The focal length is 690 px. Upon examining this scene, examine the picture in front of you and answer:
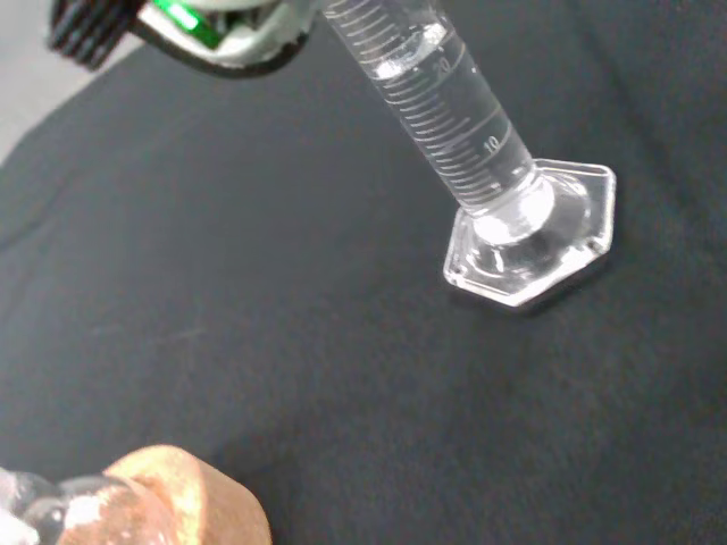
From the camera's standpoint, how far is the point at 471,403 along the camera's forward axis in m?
0.205

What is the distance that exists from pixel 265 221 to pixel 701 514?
255 mm

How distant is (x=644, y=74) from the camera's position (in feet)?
0.838

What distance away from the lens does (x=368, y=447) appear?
218mm

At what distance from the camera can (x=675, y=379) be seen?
0.569 ft

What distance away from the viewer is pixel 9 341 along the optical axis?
0.464 metres

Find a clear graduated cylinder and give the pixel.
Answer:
(459, 126)

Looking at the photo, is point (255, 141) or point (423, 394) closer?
point (423, 394)

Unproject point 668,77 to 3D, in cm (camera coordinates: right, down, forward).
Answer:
(10.6, -6.9, 24.7)

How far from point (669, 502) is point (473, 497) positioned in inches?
1.96

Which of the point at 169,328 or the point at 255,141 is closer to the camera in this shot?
the point at 169,328

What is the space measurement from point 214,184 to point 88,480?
25.2 centimetres

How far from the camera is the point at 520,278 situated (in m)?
0.220

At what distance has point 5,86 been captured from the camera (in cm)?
123.0

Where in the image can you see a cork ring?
(182,500)

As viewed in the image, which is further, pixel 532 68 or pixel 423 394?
pixel 532 68

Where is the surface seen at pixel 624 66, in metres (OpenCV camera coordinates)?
(0.098, -0.079, 0.265)

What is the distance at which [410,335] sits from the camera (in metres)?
0.239

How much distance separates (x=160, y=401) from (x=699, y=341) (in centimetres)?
22.2
